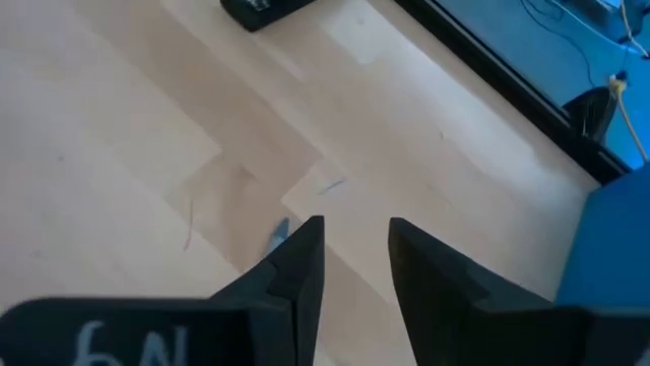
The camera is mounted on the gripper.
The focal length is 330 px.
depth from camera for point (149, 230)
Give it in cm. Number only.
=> 17.8
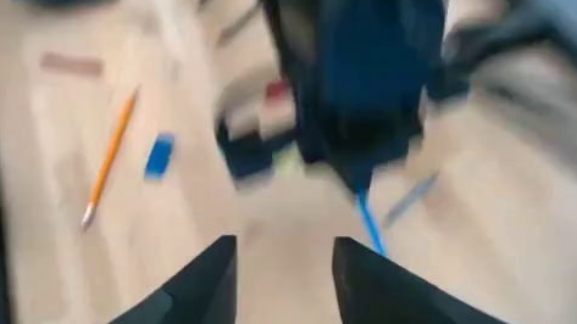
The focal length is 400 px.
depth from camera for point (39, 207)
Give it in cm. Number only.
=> 40.3
